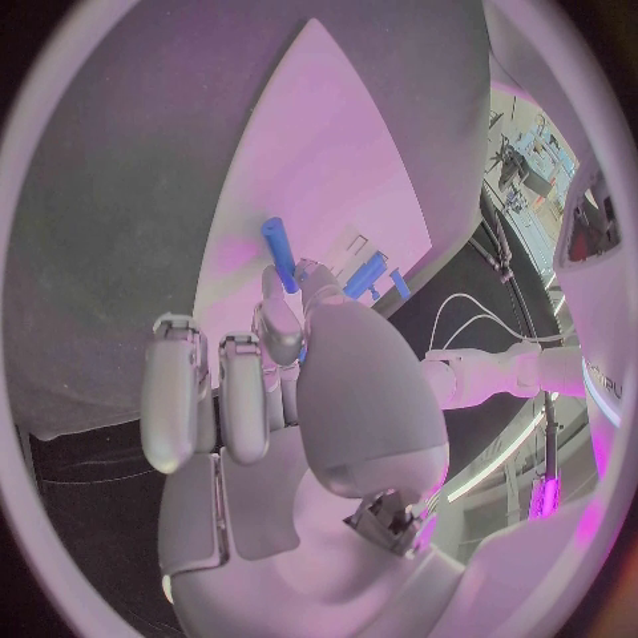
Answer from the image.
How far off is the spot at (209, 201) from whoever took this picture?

Looks like 8.3 cm.

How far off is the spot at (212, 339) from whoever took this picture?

Looks like 18.0 cm.

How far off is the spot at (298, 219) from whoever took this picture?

Looks like 12.2 cm.

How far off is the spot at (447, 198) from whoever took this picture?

Looks like 20.3 cm.

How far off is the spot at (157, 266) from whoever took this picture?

Looks like 9.0 cm.

